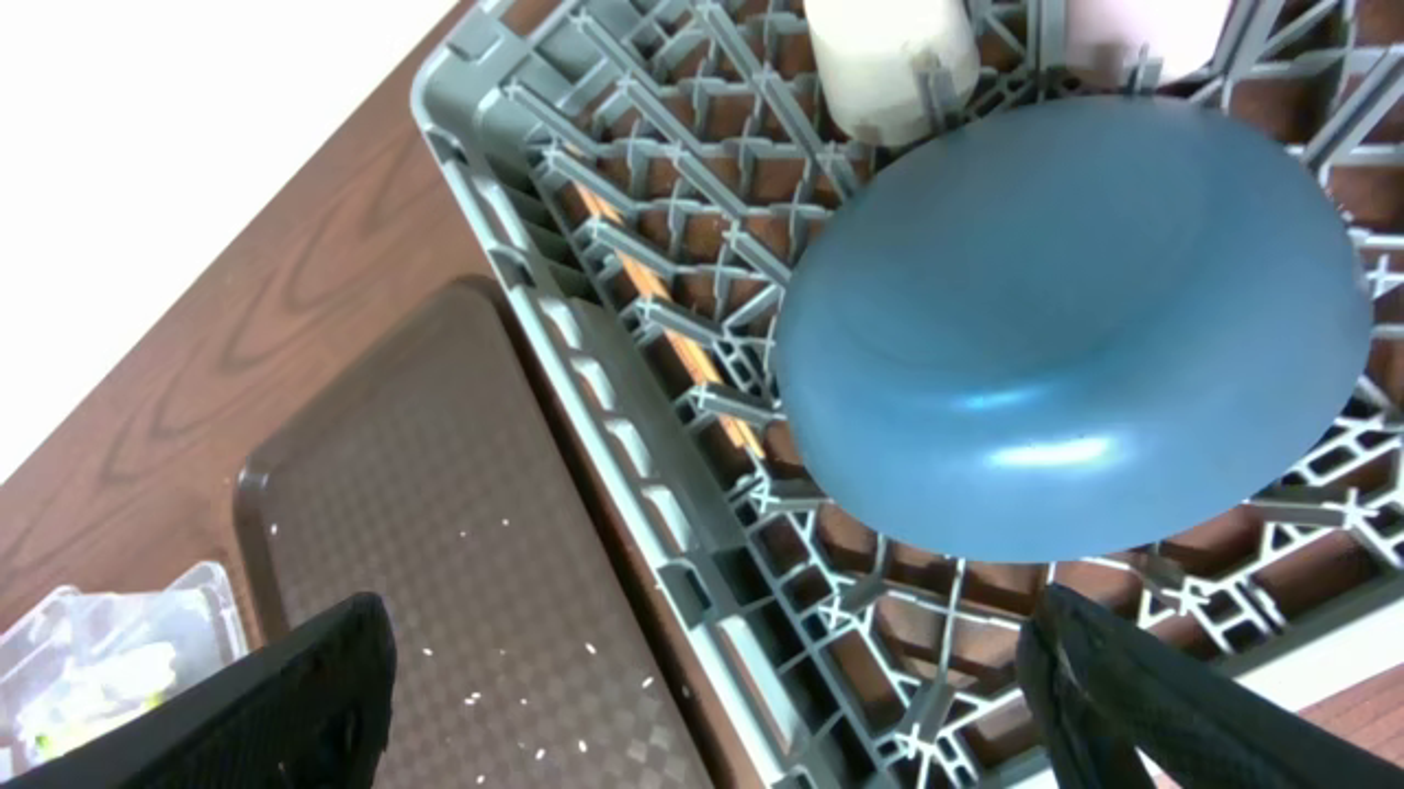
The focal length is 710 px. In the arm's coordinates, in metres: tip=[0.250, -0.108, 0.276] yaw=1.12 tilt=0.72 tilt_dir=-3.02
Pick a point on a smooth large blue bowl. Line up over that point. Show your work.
Smooth large blue bowl: at (1076, 336)
Spot straight below the gripper: (945, 547)
Error right in the picture ≈ 0.057 m
Error up in the picture ≈ 0.073 m
Picture right, in the arm's axes = (cos(yaw), sin(yaw)) = (cos(1.12), sin(1.12)) = (0.436, 0.900)
Picture up, in the arm's axes = (-sin(yaw), cos(yaw)) = (-0.900, 0.436)
Move = error right * picture right + error up * picture up = 0.057 * (0.436, 0.900) + 0.073 * (-0.900, 0.436) = (-0.041, 0.083) m
Target = tip + move = (0.250, -0.108) + (-0.041, 0.083) = (0.209, -0.025) m
Distance to move = sqrt((-0.041)^2 + 0.083^2) = 0.093 m
Lined up before moving (within 0.02 m)? 0.093 >= 0.02, so no
